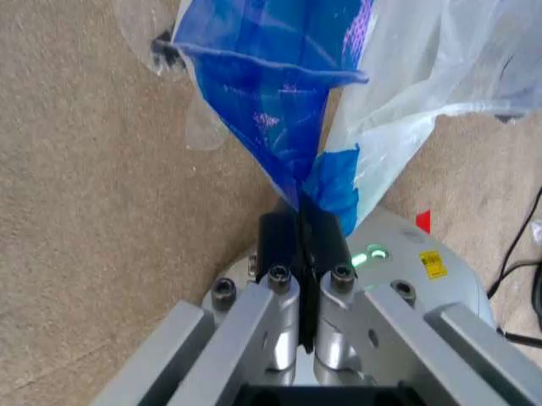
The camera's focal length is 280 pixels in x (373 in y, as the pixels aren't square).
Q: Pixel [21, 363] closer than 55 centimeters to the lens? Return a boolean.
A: true
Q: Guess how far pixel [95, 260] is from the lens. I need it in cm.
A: 38.5
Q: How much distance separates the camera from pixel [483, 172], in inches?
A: 28.0
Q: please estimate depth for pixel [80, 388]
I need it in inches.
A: 16.1
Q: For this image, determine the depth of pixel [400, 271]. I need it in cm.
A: 33.9
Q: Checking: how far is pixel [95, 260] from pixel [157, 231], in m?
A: 0.088
